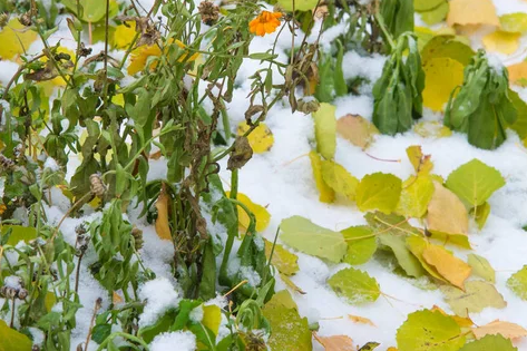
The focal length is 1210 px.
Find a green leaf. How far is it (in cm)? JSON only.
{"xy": [313, 239], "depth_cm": 103.3}
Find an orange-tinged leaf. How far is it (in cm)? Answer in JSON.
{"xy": [501, 330], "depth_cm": 97.4}
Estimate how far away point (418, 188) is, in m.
1.119
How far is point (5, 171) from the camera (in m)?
0.878
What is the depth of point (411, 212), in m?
1.104
